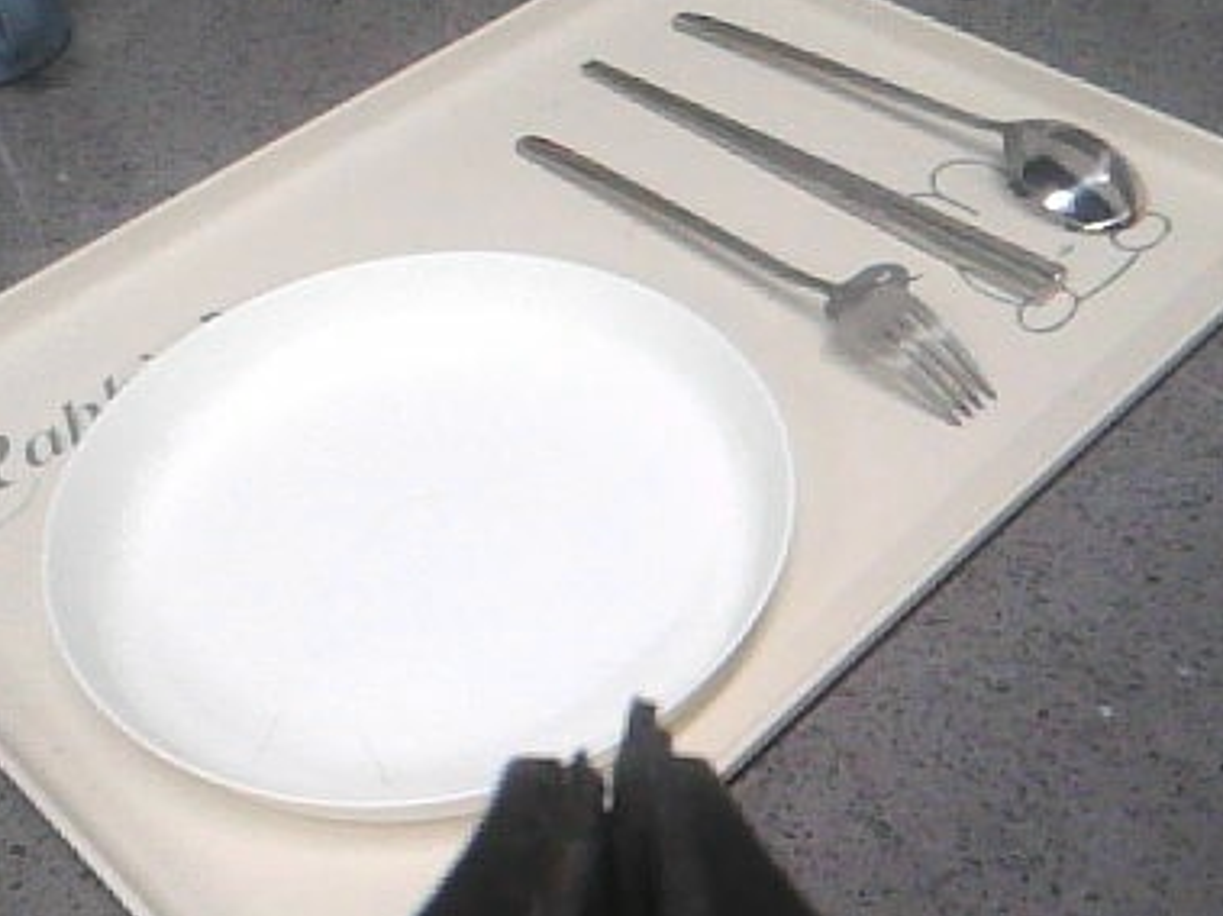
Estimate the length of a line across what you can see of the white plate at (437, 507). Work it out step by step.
Actual span ≈ 18.2 cm
Opposite edges: (79, 677), (760, 380)
Span in pixels = √((760 − 79)² + (677 − 380)²) = 743 px
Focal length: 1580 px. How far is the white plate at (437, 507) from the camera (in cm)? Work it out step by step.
Distance = focal length × actual span ÷ span in pixels = 1580 × 18.2 ÷ 743 = 38.7 cm
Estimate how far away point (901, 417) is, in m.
0.426
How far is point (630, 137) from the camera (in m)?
0.522
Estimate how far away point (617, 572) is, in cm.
38.9
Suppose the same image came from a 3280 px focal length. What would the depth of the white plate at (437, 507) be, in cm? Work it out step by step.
Distance = focal length × actual span ÷ span in pixels = 3280 × 18.2 ÷ 743 = 80.3 cm
